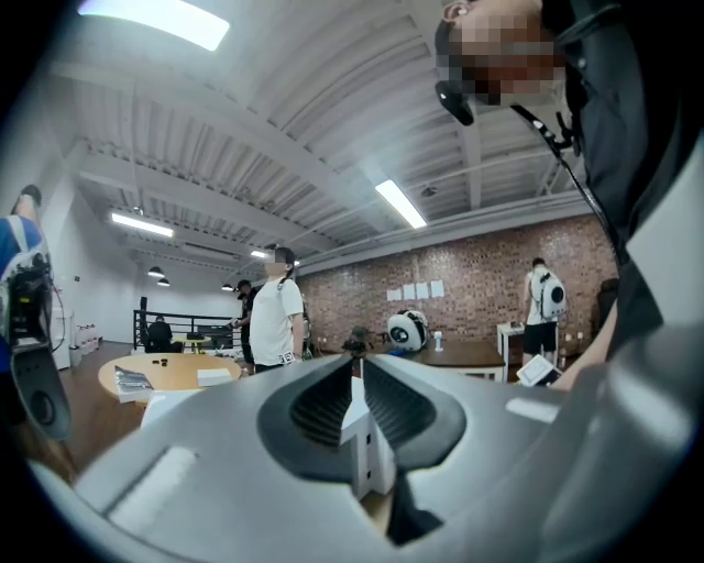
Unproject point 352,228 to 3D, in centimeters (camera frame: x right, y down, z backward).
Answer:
(-3.3, -99.8, -354.4)

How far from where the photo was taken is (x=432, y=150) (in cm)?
160.2

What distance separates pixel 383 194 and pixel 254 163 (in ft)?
5.415

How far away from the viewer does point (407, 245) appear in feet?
10.785

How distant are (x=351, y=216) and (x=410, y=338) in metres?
2.457

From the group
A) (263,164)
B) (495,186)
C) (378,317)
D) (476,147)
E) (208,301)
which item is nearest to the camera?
(476,147)

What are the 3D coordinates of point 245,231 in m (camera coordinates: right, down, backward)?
(-2.455, -0.965, -3.334)

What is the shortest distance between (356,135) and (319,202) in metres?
1.346

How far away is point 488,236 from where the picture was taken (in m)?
2.457

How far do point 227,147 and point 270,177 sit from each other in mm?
694

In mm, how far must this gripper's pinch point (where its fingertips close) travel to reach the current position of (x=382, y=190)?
1739

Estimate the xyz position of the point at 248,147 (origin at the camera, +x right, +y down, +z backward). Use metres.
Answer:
(-1.215, -1.449, -1.442)

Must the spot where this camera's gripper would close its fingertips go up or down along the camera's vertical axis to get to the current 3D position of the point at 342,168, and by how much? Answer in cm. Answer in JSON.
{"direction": "up", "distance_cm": 142.0}

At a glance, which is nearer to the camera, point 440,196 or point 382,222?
point 440,196

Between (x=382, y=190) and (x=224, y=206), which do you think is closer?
(x=382, y=190)

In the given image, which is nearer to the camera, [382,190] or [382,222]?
[382,190]

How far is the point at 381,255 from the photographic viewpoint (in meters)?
3.612

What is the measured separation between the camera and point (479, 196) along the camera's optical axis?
203.1cm

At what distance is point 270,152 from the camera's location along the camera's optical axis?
1309 mm

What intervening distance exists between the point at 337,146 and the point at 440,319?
10.059 feet

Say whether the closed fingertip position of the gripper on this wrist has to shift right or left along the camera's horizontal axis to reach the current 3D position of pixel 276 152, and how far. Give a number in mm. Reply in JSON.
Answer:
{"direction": "left", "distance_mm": 764}

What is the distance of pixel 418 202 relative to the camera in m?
2.662

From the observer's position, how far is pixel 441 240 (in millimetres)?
2920

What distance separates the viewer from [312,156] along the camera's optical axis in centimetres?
167.7

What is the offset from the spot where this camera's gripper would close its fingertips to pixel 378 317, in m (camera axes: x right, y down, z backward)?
(0.515, 0.860, -3.297)

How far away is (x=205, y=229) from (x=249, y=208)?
166.7 centimetres

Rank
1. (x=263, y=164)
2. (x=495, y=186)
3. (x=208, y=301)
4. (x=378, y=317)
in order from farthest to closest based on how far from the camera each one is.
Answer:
(x=208, y=301) > (x=378, y=317) > (x=495, y=186) > (x=263, y=164)
